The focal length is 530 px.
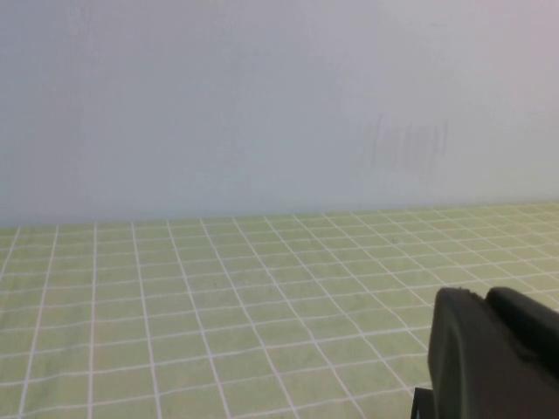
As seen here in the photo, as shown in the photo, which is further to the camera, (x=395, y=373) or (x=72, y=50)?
(x=72, y=50)

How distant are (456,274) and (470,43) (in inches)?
14.62

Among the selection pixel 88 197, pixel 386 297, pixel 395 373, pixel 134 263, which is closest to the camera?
pixel 395 373

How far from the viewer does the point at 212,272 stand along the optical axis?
2.001 ft

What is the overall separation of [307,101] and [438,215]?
0.892ft

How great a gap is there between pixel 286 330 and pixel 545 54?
0.635 m

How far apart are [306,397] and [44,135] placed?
48.7 cm

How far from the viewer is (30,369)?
0.432 m

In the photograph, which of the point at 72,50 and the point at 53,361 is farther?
the point at 72,50

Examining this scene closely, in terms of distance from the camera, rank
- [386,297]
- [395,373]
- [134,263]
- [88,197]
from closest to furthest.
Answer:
[395,373], [386,297], [134,263], [88,197]

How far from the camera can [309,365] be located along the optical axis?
0.442 meters

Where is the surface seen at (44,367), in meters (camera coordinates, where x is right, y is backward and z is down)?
(-0.189, -0.435, 0.123)

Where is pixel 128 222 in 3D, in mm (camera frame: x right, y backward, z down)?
(-212, -762, 8)

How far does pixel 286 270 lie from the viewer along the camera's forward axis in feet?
2.040

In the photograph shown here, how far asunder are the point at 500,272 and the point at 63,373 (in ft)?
1.577

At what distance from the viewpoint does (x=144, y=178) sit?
2.420 ft

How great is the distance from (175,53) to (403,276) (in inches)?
15.67

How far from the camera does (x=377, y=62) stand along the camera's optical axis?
2.488 ft

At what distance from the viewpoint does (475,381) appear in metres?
0.071

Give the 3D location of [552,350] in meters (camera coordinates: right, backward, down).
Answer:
(0.043, -0.082, 0.021)

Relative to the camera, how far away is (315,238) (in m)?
0.722

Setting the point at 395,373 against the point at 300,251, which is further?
the point at 300,251

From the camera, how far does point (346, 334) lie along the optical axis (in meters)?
0.488
